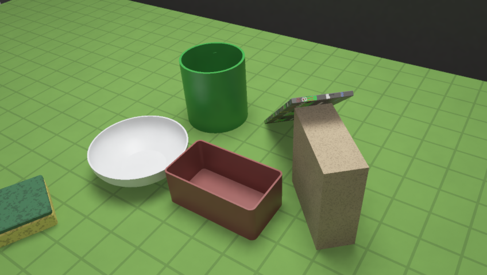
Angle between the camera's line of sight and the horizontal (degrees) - 39 deg
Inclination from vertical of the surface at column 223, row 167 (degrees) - 0 deg
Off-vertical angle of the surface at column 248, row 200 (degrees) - 90 deg
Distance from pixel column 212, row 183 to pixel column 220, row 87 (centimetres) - 13 centimeters
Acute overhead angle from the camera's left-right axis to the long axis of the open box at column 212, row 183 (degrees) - 33 deg
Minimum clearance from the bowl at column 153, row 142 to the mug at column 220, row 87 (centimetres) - 4 centimeters
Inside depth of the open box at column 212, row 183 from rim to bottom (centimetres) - 5 centimeters
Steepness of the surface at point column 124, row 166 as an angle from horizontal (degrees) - 1 deg
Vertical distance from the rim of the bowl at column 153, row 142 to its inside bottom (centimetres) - 3 centimeters
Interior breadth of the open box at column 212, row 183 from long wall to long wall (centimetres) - 6 centimeters
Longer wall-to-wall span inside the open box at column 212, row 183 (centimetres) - 12 centimeters
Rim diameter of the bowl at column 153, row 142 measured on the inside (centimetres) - 12 centimeters
